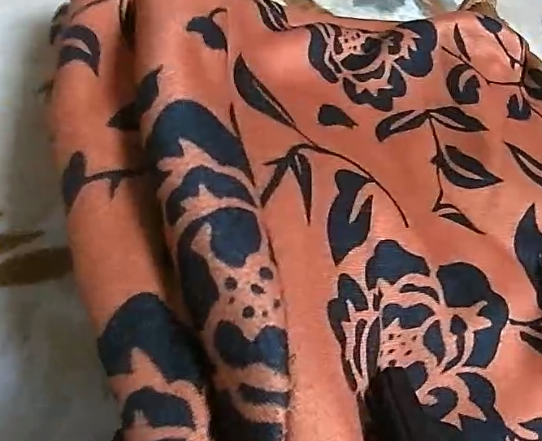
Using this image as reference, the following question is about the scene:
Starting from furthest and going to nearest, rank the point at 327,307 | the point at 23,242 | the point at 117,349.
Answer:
the point at 23,242 → the point at 327,307 → the point at 117,349

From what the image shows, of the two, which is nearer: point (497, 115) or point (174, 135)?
point (174, 135)

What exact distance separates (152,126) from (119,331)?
38 millimetres

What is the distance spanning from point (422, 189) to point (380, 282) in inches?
1.79

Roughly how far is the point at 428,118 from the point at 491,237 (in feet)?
0.17

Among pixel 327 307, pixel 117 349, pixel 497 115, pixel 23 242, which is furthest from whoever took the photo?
pixel 497 115

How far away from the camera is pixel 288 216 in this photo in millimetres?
109

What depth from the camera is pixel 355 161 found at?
0.14 m

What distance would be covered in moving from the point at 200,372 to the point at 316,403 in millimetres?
21

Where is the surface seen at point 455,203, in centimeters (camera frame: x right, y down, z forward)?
(6.0, -0.6, 15.4)

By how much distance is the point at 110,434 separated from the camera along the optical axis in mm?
129

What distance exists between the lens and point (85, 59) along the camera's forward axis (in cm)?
10.0

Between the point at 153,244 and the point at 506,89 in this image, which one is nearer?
the point at 153,244

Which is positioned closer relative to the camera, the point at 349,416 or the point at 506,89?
the point at 349,416

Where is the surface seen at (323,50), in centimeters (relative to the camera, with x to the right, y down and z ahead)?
(1.9, -6.2, 17.3)

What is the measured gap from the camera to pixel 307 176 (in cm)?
12.2

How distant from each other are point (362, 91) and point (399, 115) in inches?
0.62

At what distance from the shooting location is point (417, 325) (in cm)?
12.2

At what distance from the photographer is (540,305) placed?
14.7 centimetres

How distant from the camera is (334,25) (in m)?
0.18

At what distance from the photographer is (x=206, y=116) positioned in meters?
0.10

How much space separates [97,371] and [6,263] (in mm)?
45

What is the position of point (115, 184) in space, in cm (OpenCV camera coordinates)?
(-2.9, -0.7, 9.1)
